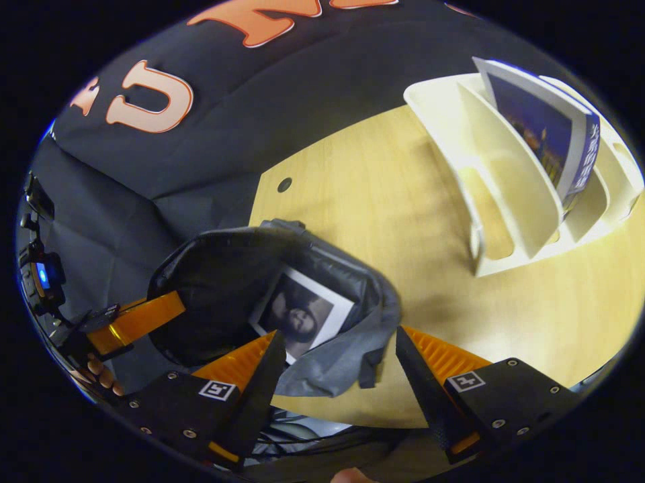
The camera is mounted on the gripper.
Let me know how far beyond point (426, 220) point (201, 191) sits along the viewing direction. Roughly 18.6 inches farther from the camera.
